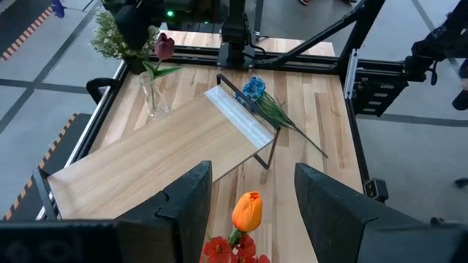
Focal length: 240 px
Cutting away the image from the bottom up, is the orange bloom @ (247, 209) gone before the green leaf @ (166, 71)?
yes
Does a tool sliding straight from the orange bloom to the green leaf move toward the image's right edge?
no
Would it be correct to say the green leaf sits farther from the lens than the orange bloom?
yes
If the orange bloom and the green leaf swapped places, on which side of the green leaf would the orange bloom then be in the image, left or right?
left
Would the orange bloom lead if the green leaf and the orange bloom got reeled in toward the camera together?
yes
